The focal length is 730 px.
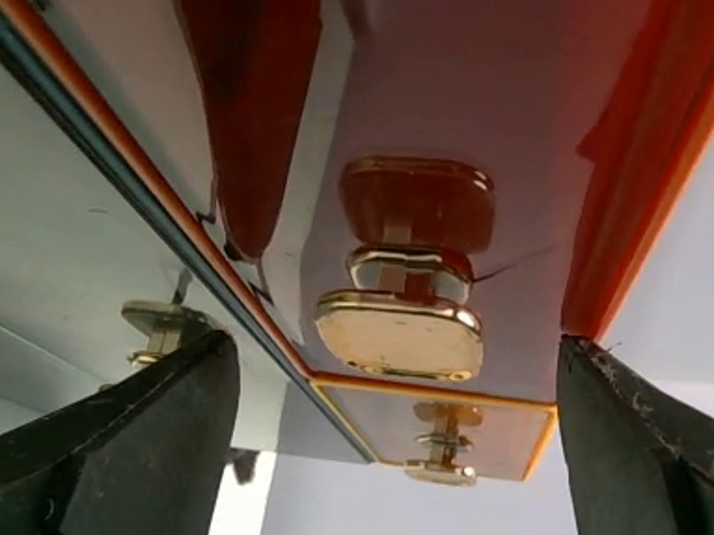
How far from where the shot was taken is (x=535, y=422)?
21.8 cm

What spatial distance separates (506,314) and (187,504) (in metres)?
0.066

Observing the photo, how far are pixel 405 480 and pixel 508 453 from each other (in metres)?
0.566

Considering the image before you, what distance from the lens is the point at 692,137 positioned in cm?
8.3

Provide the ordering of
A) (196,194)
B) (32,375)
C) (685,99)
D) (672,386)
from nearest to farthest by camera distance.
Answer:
(685,99) → (196,194) → (32,375) → (672,386)

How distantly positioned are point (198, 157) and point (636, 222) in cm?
6.3

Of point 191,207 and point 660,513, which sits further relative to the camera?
point 191,207

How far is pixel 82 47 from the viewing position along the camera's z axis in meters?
0.086

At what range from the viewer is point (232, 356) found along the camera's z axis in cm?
14.8

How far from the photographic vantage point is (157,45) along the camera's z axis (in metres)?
0.084

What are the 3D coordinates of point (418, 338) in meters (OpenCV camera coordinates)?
(0.011, 0.013, 0.130)

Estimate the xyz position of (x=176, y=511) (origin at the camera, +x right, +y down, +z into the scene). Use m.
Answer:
(-0.028, 0.038, 0.115)

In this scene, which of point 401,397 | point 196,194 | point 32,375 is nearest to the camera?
point 196,194

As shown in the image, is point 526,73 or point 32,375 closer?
point 526,73

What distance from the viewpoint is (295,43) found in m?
0.080

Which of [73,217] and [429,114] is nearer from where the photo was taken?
[429,114]

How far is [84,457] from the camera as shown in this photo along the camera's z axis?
86 mm

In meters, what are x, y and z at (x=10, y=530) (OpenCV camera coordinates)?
(-0.032, 0.024, 0.070)

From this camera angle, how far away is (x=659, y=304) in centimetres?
69.4

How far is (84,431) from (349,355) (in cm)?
5.8

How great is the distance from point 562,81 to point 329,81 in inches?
1.04

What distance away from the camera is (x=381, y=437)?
0.879ft
